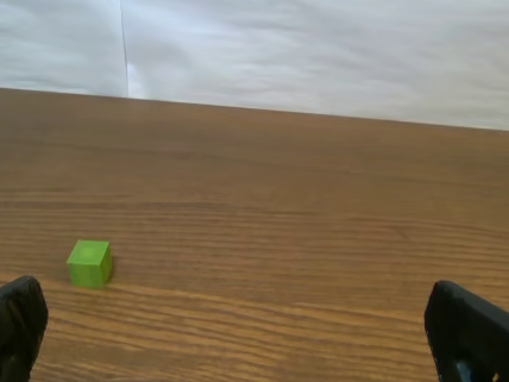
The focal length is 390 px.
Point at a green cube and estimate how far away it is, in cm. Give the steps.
Location: (88, 264)
Endpoints: (88, 286), (91, 240)
Size in the image = sqrt((91 - 88)^2 + (286 - 240)^2) = 46 px
Actual size ≈ 3.7 cm
Distance from the camera = focal length * actual size / size in the image = 390 * 3.7 / 46 = 31.4 cm
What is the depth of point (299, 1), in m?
0.54
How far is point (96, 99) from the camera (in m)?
0.64
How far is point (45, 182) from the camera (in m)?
0.43
